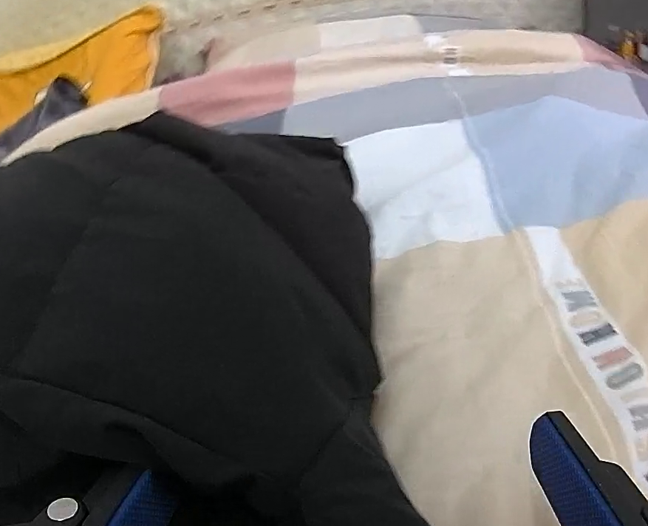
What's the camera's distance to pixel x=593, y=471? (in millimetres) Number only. 74
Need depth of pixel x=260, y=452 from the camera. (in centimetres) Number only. 9.2
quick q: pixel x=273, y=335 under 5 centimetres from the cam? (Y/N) N.
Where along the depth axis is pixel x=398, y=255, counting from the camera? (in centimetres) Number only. 26.7
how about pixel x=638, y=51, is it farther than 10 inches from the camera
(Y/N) Y.
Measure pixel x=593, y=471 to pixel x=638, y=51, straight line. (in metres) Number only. 1.216
